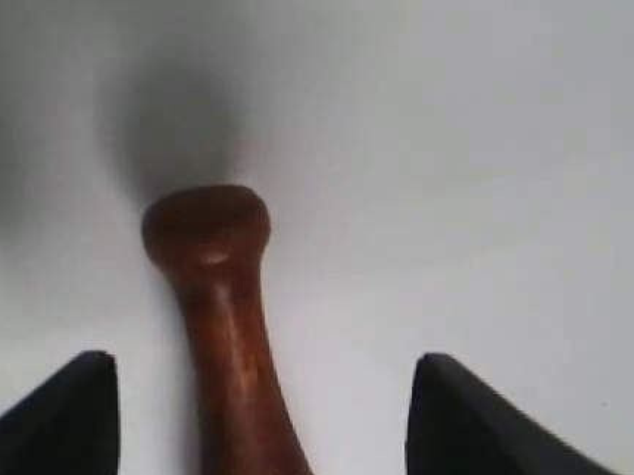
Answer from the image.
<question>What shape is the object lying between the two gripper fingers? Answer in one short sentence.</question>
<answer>It is a long rod with a wider, rounded knob at the end.</answer>
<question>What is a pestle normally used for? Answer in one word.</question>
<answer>Grinding</answer>
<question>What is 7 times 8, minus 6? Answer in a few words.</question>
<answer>It is 50.</answer>
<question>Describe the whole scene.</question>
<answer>A dark reddish-brown, rod-like object with a knobbed end lies on a plain pale surface. Two dark gripper fingers show at the bottom of the view, and soft shadows fall across the upper left.</answer>
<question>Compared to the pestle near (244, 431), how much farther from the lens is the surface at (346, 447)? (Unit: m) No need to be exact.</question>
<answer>0.04</answer>
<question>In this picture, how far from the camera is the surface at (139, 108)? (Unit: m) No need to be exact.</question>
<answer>0.14</answer>
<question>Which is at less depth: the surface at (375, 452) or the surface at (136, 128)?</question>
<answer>surface at (136, 128)</answer>
